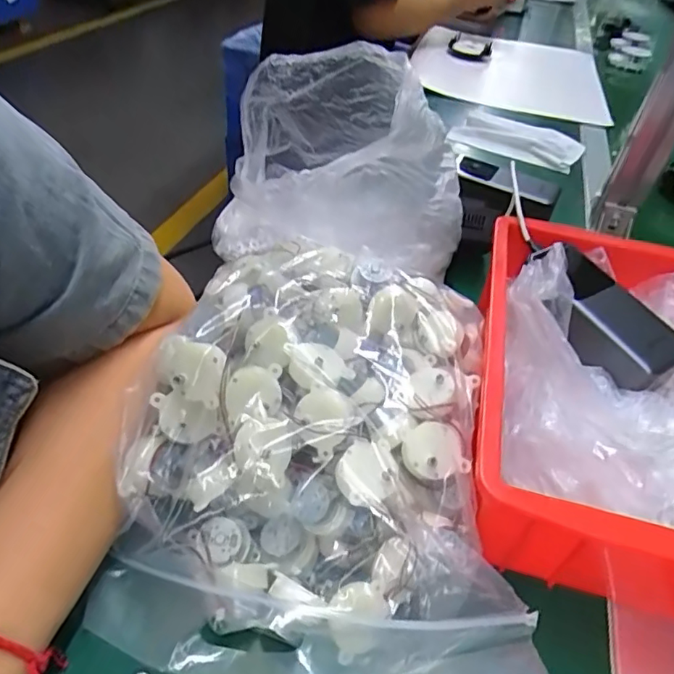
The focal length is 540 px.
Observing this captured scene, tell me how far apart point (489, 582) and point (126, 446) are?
203 millimetres

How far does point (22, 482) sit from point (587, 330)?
0.372 m

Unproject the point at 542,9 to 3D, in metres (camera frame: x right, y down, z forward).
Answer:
(0.566, -0.903, 1.499)

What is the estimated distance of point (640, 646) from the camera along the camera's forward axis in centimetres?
31.6

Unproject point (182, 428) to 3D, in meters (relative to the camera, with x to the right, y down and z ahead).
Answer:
(-0.086, 0.051, 0.304)

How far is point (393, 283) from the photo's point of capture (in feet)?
1.230

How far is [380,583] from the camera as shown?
283mm

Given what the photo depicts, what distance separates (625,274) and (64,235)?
0.428 meters

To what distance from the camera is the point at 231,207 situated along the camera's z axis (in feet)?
1.671

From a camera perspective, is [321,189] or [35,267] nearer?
[35,267]

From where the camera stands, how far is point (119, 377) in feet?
0.998

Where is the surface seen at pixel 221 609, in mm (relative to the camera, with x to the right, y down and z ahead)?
(-58, 136, 271)

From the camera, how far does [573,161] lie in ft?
2.553

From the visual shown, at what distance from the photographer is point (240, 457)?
11.09 inches

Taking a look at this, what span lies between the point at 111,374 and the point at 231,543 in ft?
0.380

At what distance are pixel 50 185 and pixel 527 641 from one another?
1.044 ft

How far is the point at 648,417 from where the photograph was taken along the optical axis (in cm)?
35.0

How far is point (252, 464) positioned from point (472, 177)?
452mm

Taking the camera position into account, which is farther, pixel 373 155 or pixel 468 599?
pixel 373 155

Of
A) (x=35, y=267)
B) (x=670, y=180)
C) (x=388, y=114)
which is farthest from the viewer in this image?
(x=670, y=180)

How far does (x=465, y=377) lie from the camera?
0.363m

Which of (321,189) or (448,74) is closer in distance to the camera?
(321,189)

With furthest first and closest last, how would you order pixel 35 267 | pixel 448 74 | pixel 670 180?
pixel 448 74 > pixel 670 180 > pixel 35 267
